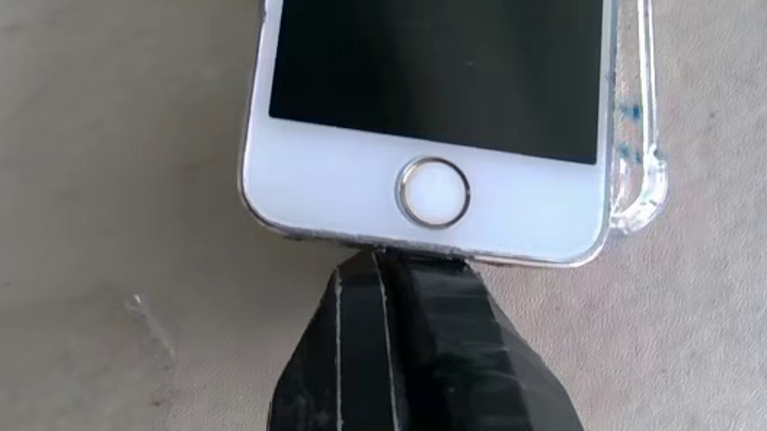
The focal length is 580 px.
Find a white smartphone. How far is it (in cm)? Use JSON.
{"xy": [431, 104], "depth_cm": 8.2}
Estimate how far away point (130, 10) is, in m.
0.10
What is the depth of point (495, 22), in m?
0.08
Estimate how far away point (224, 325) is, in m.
0.10
